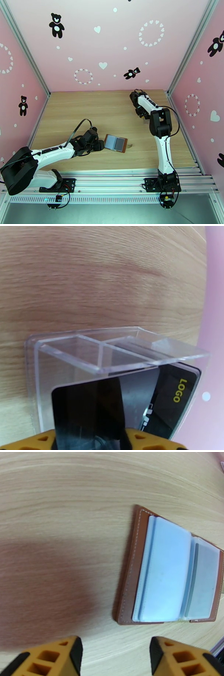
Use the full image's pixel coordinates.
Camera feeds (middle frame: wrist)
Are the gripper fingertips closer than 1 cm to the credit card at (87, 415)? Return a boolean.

False

